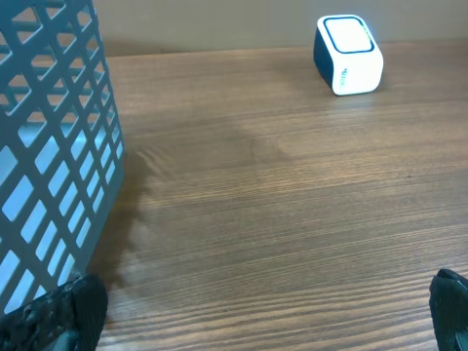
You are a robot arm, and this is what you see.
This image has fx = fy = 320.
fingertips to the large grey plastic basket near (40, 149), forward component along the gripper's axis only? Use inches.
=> About 4.4 inches.
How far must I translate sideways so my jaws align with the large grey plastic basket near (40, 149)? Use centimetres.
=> 14.3 centimetres to the left.
